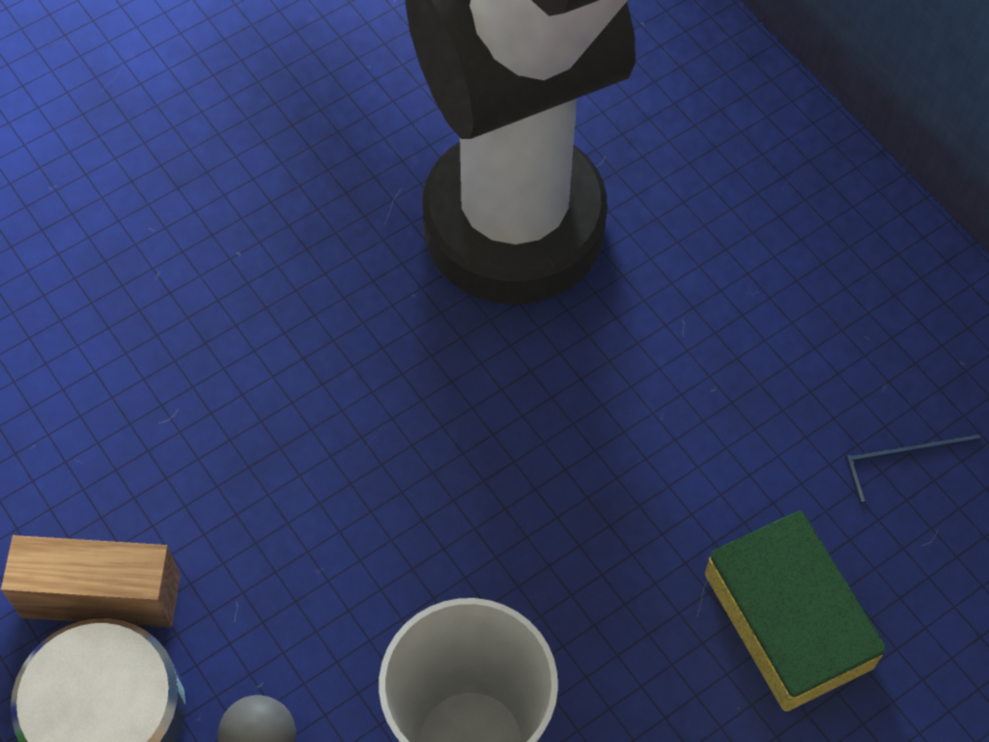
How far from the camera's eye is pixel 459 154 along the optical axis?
102.3cm

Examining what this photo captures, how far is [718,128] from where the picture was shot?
1075 mm

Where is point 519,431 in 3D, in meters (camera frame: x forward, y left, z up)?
(0.975, -0.014, -0.035)

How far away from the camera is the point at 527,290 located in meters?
0.996

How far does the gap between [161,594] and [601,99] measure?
42.6cm

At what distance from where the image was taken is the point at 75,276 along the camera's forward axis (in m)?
1.022

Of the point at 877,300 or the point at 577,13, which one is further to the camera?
the point at 877,300

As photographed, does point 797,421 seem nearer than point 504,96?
No

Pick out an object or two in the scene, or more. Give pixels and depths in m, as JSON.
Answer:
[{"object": "block", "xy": [91, 581], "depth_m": 0.885}, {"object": "sponge", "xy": [794, 610], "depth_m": 0.891}]

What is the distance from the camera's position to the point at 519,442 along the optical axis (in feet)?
3.187

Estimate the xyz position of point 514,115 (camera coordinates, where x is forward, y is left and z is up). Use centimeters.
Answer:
(86.0, -1.0, 12.9)

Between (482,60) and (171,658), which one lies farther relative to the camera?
(171,658)

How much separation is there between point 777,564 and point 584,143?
12.27 inches

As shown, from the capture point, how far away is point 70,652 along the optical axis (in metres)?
0.876

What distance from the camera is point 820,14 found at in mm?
1125

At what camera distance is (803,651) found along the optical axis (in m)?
0.881

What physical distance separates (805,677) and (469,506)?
20.8 centimetres

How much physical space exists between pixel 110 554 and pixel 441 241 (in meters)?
0.264
